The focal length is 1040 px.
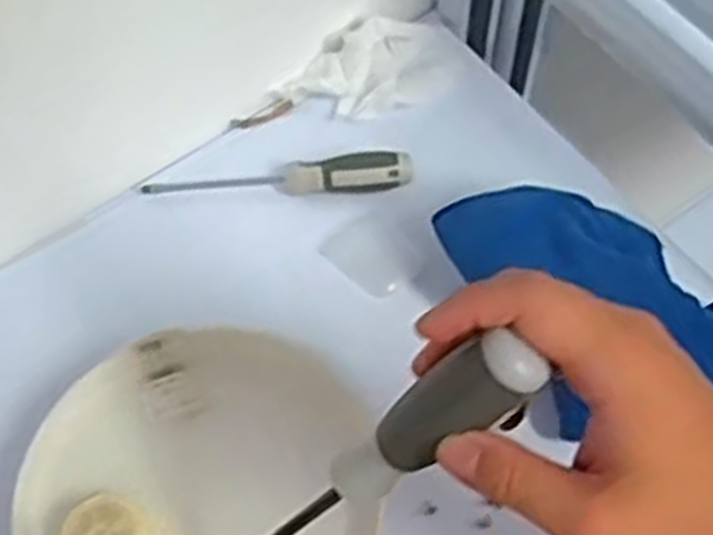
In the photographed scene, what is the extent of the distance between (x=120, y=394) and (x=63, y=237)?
177 mm

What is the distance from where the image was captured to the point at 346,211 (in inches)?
28.53

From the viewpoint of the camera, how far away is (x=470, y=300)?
360mm

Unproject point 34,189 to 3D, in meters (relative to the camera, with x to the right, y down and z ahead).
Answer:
(-0.239, -0.057, 0.773)

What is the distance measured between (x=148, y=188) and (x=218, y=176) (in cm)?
5.1

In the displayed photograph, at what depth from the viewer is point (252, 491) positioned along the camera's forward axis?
1.955 ft

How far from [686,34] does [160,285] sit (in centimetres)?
39.0

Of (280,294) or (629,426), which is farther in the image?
(280,294)

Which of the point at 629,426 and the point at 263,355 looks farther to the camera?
the point at 263,355

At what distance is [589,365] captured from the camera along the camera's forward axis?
0.346 m

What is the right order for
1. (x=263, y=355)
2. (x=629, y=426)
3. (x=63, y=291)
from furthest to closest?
(x=63, y=291), (x=263, y=355), (x=629, y=426)

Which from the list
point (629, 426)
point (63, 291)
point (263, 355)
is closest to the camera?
point (629, 426)

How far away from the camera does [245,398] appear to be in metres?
0.611

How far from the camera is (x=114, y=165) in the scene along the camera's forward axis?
78.7 cm

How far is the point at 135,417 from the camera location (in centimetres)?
60.4

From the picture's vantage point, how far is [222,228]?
2.418ft

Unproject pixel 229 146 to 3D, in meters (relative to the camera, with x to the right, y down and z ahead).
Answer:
(-0.093, -0.088, 0.771)

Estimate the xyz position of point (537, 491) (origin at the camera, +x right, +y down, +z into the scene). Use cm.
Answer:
(6.2, 7.7, 35.3)

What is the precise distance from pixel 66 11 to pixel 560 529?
0.554 meters

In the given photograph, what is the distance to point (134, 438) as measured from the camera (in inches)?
23.61

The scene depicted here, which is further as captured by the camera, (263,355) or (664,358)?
(263,355)

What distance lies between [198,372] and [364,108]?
259 mm

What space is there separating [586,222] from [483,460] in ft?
1.073
